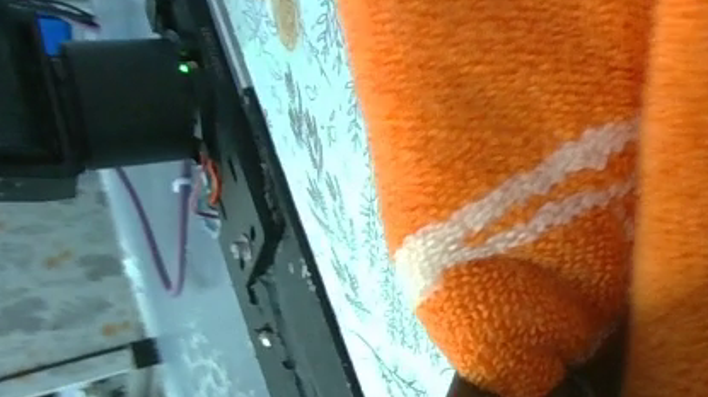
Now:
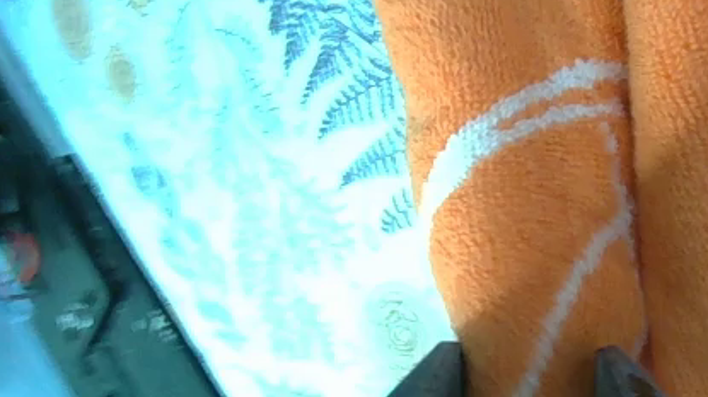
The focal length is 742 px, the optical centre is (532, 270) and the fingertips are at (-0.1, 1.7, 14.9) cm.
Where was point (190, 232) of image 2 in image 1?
[330, 188]
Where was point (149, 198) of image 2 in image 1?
[301, 145]
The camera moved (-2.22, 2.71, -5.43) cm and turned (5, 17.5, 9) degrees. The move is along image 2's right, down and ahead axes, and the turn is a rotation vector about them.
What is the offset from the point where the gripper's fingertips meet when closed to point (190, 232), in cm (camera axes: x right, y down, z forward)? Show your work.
Match in image 1: (330, 188)
Lens distortion: small
With the camera's turn undone = (330, 188) rotated by (-5, -17.5, -9) degrees = (50, 303)
Parallax in x = 50 - 190 = -140 px
Pixels from centre = 50 - 532 = -482 px
Depth = (focal length · move right - pixels from centre · move ahead) / parallax = (742 · (-2.22) - (-482) · (-5.43)) / (-140) = (-1647.24 - 2617.26) / (-140) = -4264.5 / (-140) = 30.5 cm
Right of the camera = (x - centre x) · depth / focal length = (190 - 532) · 30.5 / 742 = -14.1 cm
Down from the camera = (y - centre y) · depth / focal length = (232 - 270) · 30.5 / 742 = -1.6 cm
From the fingertips = (right, down, depth) - fingertips = (-14.1, -1.6, 30.5) - (-0.1, 1.7, 14.9) = (-14.0, -3.3, 15.6) cm
Between the fingers? no
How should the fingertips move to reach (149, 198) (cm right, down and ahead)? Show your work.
Match in image 1: (301, 145)
Lens distortion: small
With the camera's turn undone = (301, 145) rotated by (-5, -17.5, -9) degrees = (6, 259)
Parallax in x = 6 - 149 = -143 px
Pixels from centre = 6 - 532 = -526 px
Depth = (focal length · move right - pixels from centre · move ahead) / parallax = (742 · (-2.22) - (-526) · (-5.43)) / (-143) = (-1647.24 - 2856.18) / (-143) = -4503.42 / (-143) = 31.5 cm
Right of the camera = (x - centre x) · depth / focal length = (149 - 532) · 31.5 / 742 = -16.3 cm
Down from the camera = (y - centre y) · depth / focal length = (198 - 270) · 31.5 / 742 = -3.1 cm
From the fingertips = (right, down, depth) - fingertips = (-16.3, -3.1, 31.5) - (-0.1, 1.7, 14.9) = (-16.2, -4.8, 16.6) cm
Between the fingers? no
